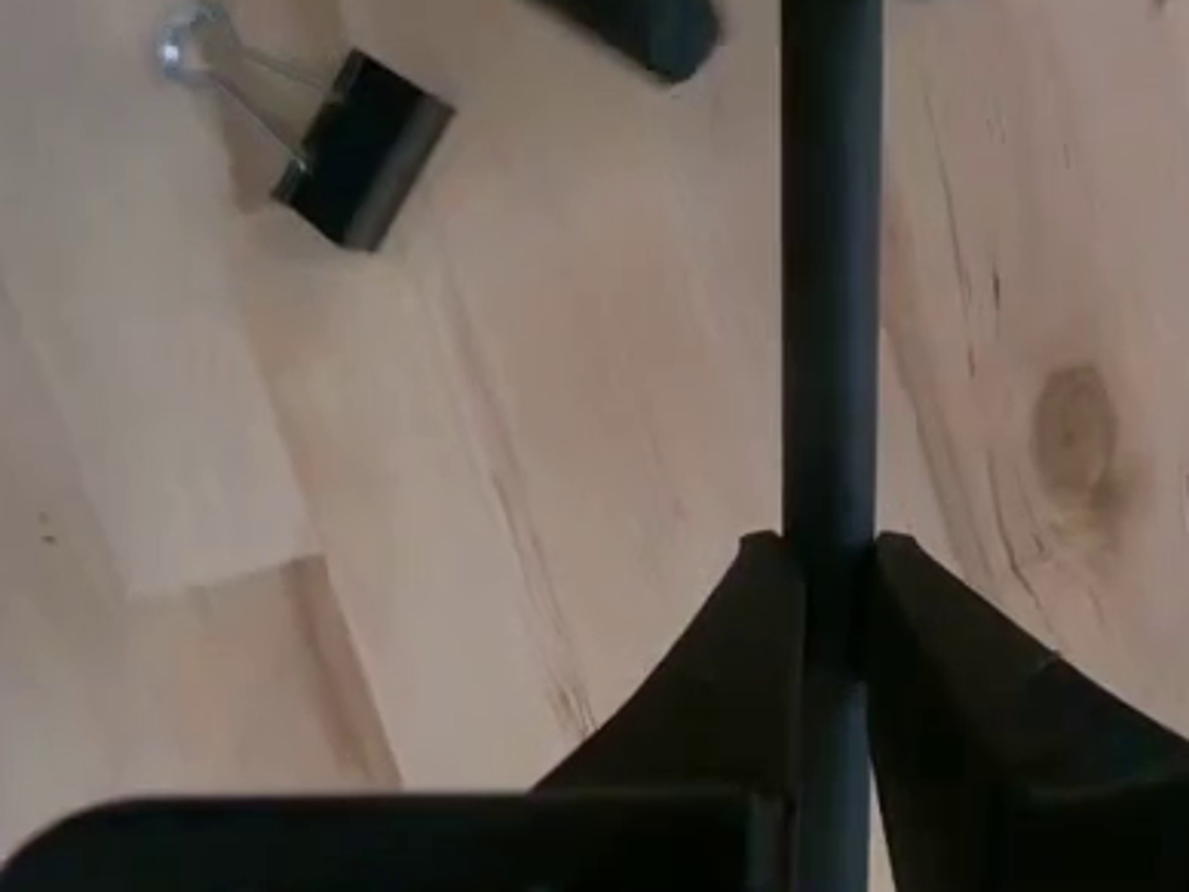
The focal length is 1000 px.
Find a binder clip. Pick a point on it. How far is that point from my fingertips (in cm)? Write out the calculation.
Where the fingertips would meet: pixel (834, 573), depth: about 10.9 cm
Binder clip: pixel (357, 167), depth: about 18.0 cm
Ahead = object depth - fingertip depth = 18.0 - 10.9 = 7.1 cm
Right of the fingertips: about -7.9 cm
Down from the fingertips: about -6.1 cm
Total distance = sqrt(ahead^2 + right^2 + down^2) = sqrt(7.1^2 + (-7.9)^2 + (-6.1)^2) = 12.2 cm
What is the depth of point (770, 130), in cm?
18.9
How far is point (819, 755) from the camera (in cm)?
9.8
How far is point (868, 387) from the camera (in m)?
0.101
